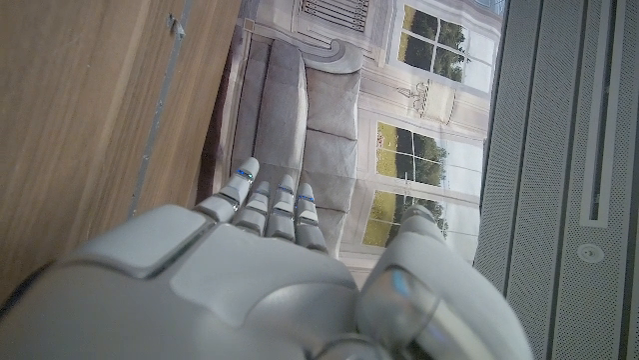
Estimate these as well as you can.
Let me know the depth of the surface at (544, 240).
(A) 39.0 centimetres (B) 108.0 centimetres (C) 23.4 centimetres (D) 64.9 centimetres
B
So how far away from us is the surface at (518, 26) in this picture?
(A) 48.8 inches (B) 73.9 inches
A
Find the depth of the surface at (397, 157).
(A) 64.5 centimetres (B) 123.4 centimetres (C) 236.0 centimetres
A
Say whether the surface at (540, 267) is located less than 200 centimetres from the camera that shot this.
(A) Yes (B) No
A
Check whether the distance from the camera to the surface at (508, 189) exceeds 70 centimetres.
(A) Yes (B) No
A
